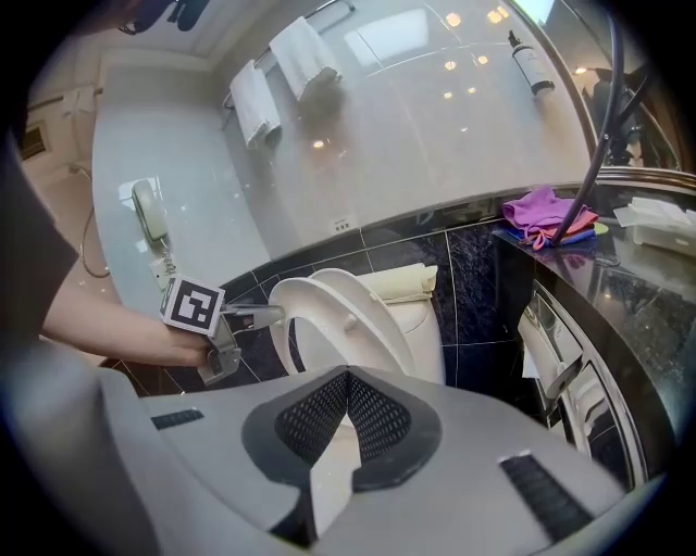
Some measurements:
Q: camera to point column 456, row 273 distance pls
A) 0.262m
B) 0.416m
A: B)
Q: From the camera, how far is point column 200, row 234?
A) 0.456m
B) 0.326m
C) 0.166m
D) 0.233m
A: A)
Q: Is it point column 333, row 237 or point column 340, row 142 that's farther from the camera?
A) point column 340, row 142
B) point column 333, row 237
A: B)
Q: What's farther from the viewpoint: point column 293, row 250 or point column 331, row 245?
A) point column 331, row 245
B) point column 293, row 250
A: B)
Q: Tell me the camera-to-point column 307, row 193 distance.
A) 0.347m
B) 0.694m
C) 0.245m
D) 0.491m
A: D)
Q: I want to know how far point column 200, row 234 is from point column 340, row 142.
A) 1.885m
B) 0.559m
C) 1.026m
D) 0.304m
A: B)
